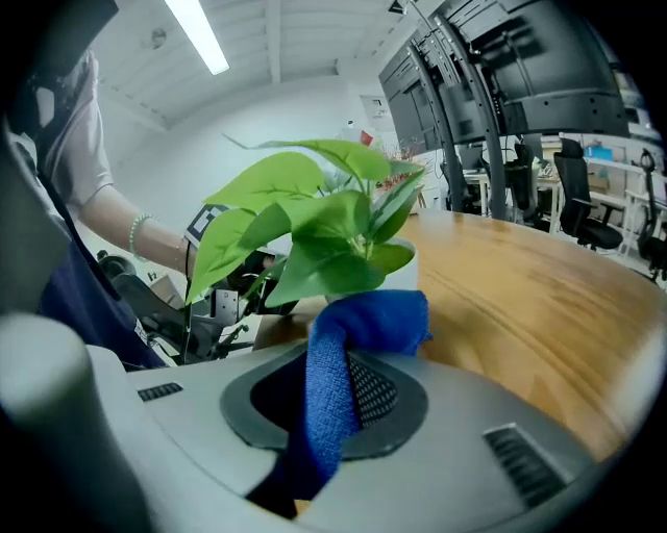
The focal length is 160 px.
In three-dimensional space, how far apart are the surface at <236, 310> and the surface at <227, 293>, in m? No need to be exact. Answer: It comes to 0.02 m.
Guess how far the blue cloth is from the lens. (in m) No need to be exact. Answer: Roughly 0.09 m from the viewpoint.
